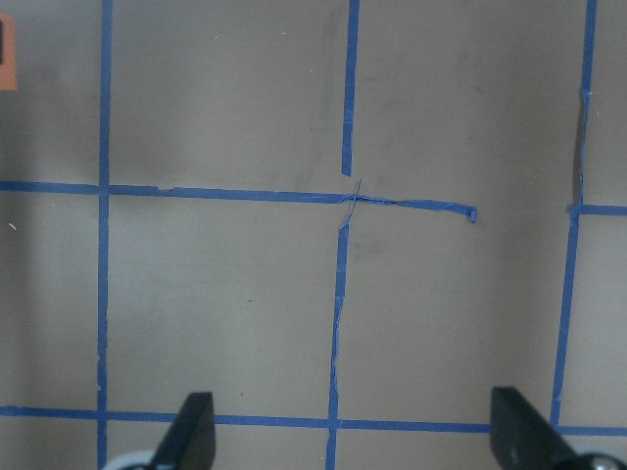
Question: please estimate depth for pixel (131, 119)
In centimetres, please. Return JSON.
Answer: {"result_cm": 45.5}

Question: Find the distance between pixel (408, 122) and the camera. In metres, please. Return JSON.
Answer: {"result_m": 0.459}

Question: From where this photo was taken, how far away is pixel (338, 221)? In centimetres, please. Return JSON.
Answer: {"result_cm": 46.8}

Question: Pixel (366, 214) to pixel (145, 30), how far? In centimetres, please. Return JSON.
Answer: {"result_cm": 28.6}

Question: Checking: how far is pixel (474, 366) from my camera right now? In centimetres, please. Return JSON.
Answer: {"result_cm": 48.6}

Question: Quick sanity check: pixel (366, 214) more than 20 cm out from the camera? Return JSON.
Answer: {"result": true}

